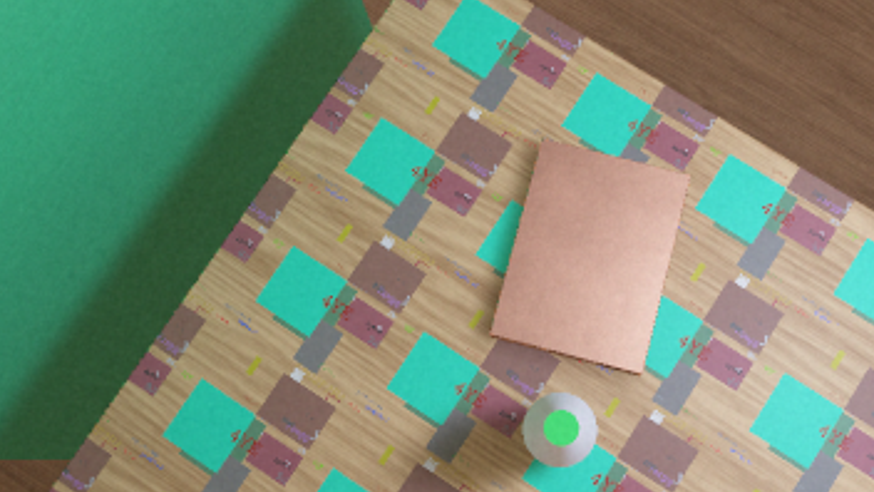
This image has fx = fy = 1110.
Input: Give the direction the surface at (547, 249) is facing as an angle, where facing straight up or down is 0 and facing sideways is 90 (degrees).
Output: 0 deg
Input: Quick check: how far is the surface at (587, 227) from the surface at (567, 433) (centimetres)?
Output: 27.9 centimeters
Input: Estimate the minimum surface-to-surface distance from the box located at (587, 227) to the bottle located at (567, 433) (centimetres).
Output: 4.4 centimeters
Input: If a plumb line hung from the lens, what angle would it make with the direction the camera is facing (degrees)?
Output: 12 deg
